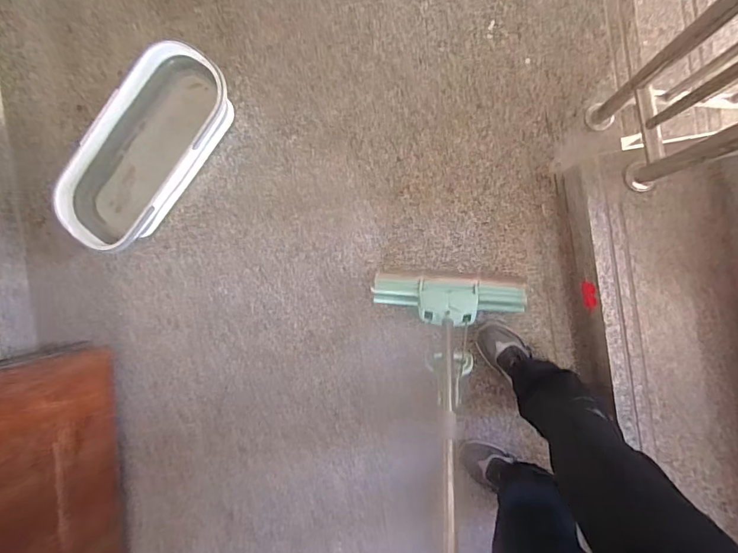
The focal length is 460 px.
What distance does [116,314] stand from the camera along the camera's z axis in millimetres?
1359

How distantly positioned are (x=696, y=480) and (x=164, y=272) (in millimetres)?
1441

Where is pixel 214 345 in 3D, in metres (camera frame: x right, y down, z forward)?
(-0.448, 0.200, 1.326)

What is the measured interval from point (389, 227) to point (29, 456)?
1025 mm

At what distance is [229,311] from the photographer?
4.289 feet

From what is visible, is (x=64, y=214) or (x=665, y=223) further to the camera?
(x=64, y=214)

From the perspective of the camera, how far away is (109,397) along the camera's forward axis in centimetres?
133.3

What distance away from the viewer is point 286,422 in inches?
51.55

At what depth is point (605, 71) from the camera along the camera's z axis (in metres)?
1.133

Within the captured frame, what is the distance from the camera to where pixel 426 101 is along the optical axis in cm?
119.8

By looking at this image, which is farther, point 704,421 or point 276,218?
point 276,218

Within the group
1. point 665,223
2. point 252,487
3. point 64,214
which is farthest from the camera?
point 252,487

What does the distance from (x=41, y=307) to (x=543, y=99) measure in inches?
61.42

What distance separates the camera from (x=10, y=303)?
4.433 ft

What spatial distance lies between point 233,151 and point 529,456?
1.154 m

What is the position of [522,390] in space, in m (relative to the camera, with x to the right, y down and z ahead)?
(0.328, 0.243, 0.973)

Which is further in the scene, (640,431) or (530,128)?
(530,128)

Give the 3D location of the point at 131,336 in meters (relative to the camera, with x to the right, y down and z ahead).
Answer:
(-0.711, 0.178, 1.366)

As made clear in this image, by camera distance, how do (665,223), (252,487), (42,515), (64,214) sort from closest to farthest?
(665,223)
(42,515)
(64,214)
(252,487)

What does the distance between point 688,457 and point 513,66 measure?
39.68 inches

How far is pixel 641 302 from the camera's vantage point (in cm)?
99.6

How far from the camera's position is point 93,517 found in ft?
4.112

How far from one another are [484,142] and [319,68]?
491 mm
